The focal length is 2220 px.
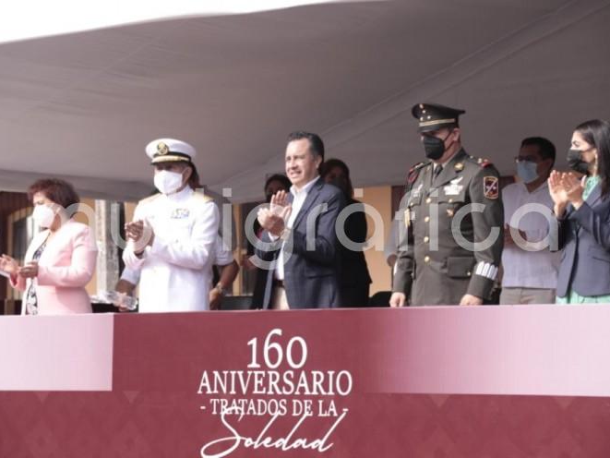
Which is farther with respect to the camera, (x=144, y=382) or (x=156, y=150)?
(x=156, y=150)

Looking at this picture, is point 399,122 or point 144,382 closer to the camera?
point 144,382

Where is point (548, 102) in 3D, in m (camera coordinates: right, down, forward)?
(1.29, -0.67, 11.78)

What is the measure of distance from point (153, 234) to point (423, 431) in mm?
2705

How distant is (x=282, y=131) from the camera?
540 inches

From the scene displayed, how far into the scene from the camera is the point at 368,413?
7.54 metres

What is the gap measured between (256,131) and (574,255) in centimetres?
587

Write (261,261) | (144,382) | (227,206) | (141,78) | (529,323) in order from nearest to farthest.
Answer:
(529,323), (144,382), (261,261), (141,78), (227,206)

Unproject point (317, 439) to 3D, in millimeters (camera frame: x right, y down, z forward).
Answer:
(45, 732, 7715)

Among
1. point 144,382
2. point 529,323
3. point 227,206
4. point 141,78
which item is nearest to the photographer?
point 529,323

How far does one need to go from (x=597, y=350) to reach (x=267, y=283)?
3.35 meters

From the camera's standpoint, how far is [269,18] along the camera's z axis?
1041 centimetres

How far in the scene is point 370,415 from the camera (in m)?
7.54

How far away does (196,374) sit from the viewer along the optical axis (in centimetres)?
819

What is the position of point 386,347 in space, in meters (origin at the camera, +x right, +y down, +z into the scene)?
(0.28, 0.40, 7.57)

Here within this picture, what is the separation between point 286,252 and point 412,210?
0.57m

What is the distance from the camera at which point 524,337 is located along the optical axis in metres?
7.11

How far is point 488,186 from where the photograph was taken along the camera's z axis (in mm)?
8870

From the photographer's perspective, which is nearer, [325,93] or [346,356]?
[346,356]

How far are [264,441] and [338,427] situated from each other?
1.27 ft

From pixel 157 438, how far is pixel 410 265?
63.1 inches

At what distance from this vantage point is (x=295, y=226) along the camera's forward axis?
960 cm

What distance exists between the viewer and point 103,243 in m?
27.5
